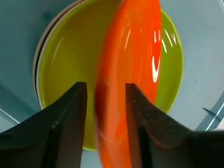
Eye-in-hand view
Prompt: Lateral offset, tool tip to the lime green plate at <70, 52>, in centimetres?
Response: Left: 3.1 centimetres.

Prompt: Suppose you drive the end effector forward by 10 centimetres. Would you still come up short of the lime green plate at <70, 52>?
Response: No.

